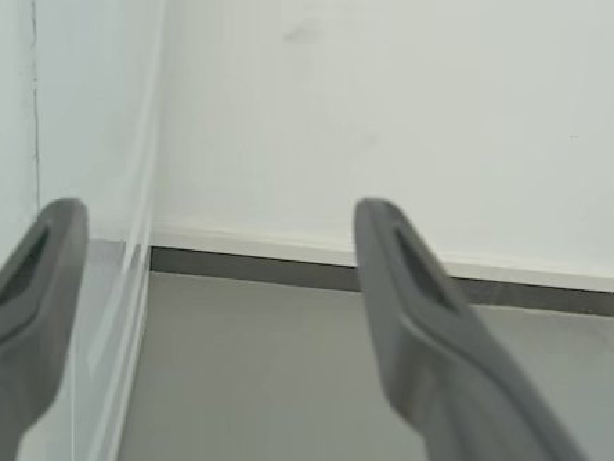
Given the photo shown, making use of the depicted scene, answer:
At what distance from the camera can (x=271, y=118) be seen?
2.936 ft

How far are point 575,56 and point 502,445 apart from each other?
89.8cm

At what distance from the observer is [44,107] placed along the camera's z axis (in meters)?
0.243

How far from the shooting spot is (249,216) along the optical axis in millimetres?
968

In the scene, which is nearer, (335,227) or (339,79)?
(339,79)

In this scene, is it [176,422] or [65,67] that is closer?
[65,67]

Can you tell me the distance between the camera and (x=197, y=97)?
87.4 cm

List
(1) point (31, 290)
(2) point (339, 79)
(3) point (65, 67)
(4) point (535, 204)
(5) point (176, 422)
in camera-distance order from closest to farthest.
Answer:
1. (1) point (31, 290)
2. (3) point (65, 67)
3. (5) point (176, 422)
4. (2) point (339, 79)
5. (4) point (535, 204)

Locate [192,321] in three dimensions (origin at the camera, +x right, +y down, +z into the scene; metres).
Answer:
(-0.155, 0.122, 0.922)

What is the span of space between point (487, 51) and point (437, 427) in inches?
33.43

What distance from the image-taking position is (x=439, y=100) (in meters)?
0.898

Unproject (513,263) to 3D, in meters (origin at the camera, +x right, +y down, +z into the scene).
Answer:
(0.293, 0.045, 1.032)

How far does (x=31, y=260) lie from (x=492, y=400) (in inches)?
2.49

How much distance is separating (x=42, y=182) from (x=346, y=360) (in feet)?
2.272

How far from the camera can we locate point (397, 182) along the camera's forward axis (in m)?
0.949

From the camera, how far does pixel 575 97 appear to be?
2.993ft

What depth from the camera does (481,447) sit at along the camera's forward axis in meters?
0.078

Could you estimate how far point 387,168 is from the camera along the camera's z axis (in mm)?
940

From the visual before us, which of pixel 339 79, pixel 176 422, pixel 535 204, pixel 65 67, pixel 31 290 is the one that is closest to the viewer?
pixel 31 290

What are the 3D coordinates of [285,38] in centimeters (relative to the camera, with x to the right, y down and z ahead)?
(-2.7, -24.2, 84.2)

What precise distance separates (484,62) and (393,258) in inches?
32.78

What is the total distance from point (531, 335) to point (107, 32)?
0.820 m
